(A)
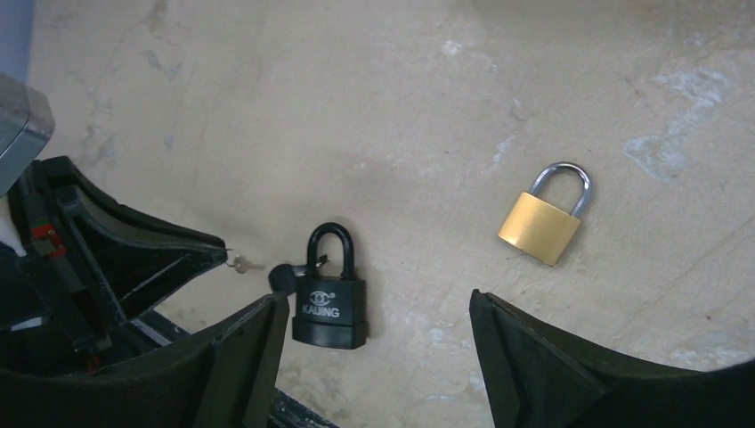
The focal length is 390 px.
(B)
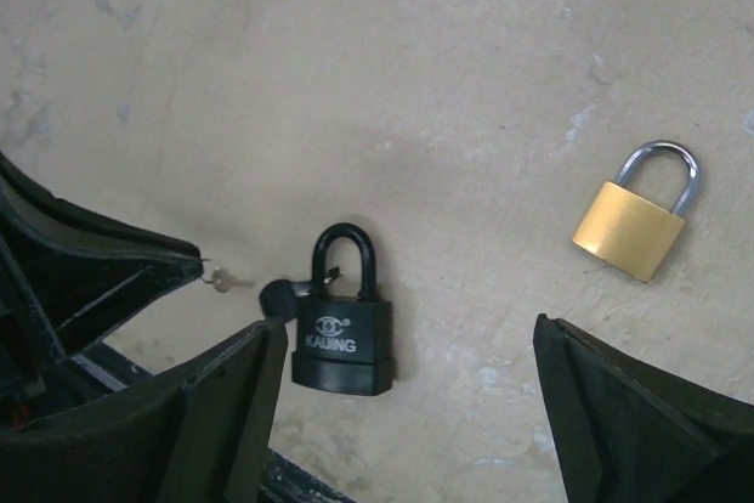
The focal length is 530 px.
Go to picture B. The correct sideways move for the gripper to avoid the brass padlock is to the left.
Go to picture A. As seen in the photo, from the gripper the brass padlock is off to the right.
